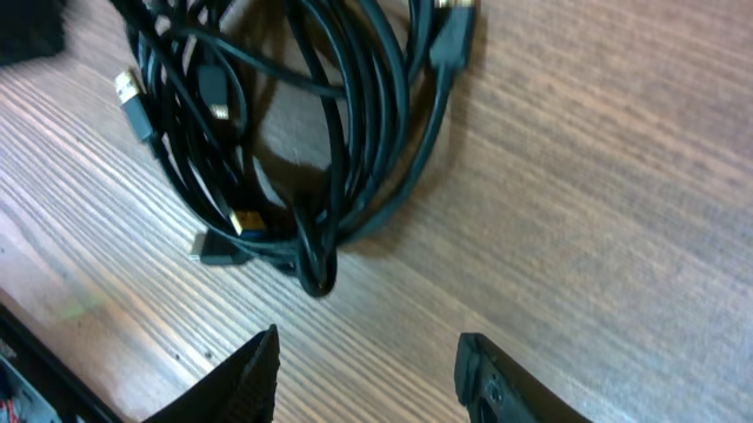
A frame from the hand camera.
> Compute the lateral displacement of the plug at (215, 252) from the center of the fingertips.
7.6 cm to the left
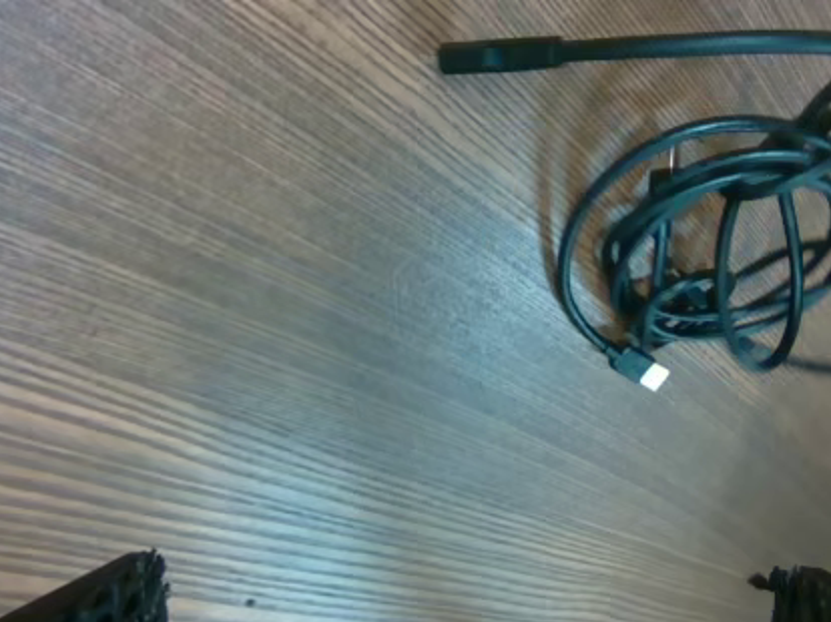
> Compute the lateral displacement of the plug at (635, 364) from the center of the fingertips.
7.7 cm to the right
